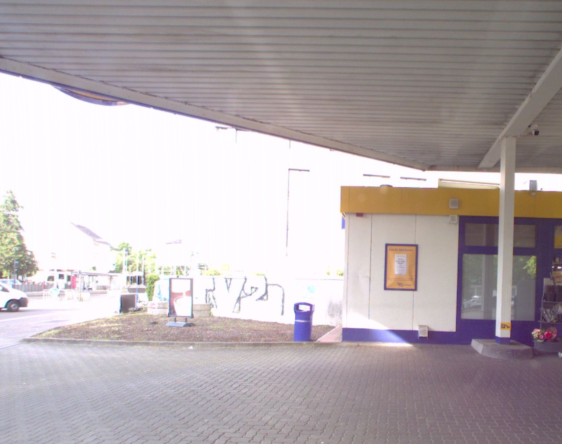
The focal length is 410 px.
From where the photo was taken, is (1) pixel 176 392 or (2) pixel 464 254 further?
(2) pixel 464 254

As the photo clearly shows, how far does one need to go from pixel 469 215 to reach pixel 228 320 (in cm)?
1105

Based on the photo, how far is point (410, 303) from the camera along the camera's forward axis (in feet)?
28.7

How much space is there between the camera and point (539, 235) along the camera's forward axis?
27.0ft

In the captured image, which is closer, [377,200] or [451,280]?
[451,280]

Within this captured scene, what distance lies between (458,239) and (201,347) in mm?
6439

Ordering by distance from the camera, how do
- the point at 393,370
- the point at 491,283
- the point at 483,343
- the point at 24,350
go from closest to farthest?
the point at 393,370
the point at 483,343
the point at 491,283
the point at 24,350

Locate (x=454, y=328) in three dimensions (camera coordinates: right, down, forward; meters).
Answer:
(3.89, 2.30, 8.39)

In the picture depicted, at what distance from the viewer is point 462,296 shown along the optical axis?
28.0 feet

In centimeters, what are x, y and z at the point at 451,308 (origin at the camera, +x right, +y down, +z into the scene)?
(384, 186, 850)

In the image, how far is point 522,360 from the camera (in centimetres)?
648

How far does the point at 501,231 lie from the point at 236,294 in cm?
1265

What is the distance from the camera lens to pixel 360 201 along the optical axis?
933 cm

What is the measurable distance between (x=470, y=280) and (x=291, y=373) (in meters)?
4.72

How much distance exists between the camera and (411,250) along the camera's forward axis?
891 cm

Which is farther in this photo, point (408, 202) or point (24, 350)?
point (24, 350)

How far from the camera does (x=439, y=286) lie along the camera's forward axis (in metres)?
8.65

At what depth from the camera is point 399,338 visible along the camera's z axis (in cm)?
872

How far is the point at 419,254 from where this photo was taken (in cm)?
886

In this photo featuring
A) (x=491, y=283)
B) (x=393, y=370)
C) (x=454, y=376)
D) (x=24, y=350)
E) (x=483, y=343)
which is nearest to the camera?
(x=454, y=376)

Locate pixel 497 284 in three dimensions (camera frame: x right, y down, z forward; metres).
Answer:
(4.59, 1.23, 7.87)

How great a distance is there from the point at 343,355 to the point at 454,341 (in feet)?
8.66

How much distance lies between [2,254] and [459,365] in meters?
80.7
